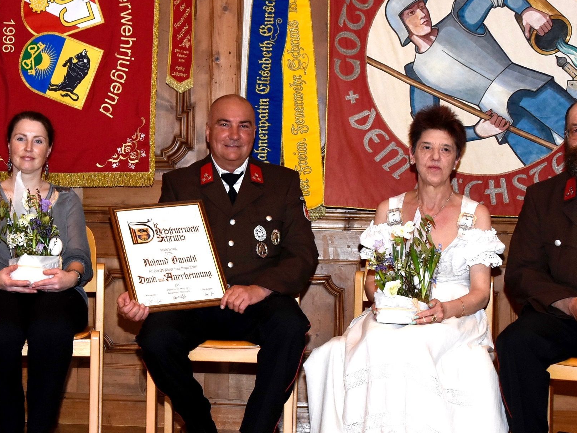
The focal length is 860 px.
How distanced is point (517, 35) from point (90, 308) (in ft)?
9.09

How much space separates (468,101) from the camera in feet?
15.2

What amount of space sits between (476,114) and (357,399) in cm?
188

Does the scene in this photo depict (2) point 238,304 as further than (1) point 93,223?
No

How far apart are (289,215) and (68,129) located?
1405mm

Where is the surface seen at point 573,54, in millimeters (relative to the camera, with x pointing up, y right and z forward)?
(854, 1504, 4620)

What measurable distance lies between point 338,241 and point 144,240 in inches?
55.2

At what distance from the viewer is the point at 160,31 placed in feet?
15.5

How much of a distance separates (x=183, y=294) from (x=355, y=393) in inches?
32.2

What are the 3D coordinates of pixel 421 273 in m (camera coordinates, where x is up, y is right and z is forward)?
(-0.23, 0.53, 3.49)

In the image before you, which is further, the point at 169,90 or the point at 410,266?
the point at 169,90

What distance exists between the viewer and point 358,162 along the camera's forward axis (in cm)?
466

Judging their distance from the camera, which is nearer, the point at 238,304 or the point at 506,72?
the point at 238,304

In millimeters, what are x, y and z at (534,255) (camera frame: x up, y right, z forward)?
(-168, 1065, 3798)

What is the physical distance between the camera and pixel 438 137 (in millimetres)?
3801

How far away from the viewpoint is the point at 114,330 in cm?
476

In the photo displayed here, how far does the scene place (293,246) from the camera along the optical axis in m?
4.02

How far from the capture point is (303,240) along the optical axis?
4.03m

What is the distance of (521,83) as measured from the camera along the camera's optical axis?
4628mm

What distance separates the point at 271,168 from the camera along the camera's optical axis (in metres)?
4.19

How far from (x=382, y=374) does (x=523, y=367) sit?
0.56 meters
